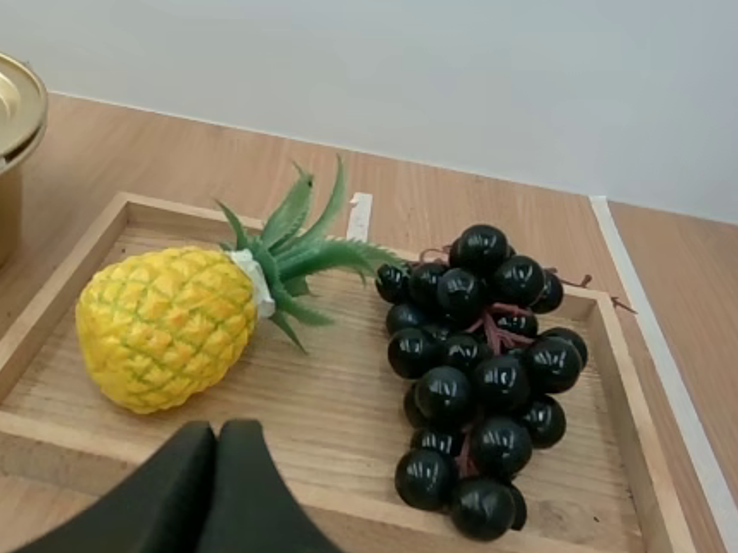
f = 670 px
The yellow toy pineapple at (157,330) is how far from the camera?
0.23 m

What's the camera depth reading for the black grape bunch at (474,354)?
0.26 m

